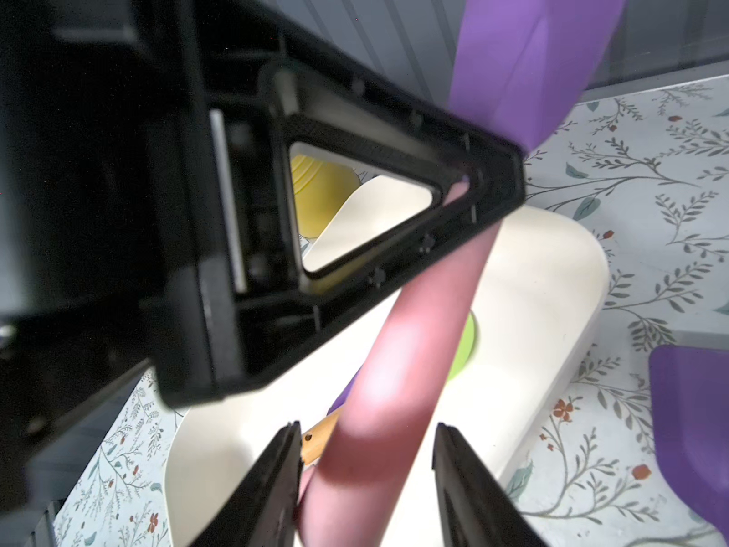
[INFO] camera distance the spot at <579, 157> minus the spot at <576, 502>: 111 mm
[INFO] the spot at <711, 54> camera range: 295 mm
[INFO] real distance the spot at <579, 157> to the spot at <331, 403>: 345 mm
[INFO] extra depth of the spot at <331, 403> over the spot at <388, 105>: 254 mm
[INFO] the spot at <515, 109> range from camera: 77 mm
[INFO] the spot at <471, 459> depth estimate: 79 mm
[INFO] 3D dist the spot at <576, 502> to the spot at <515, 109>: 228 mm
